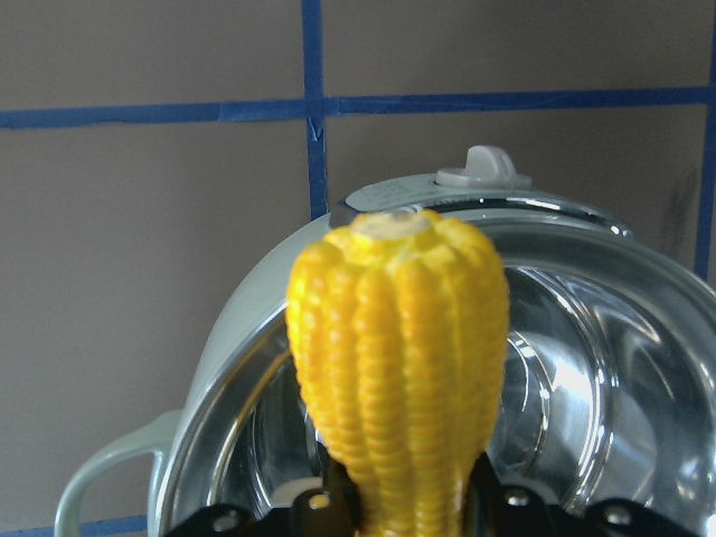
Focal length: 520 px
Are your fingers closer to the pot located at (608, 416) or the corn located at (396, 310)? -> corn
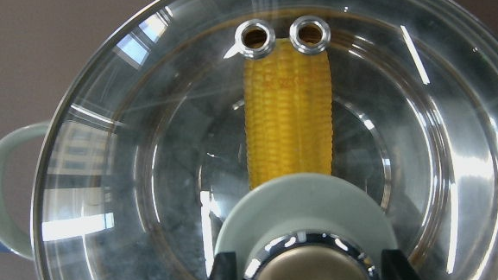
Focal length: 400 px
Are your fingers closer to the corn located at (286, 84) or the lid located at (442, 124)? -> corn
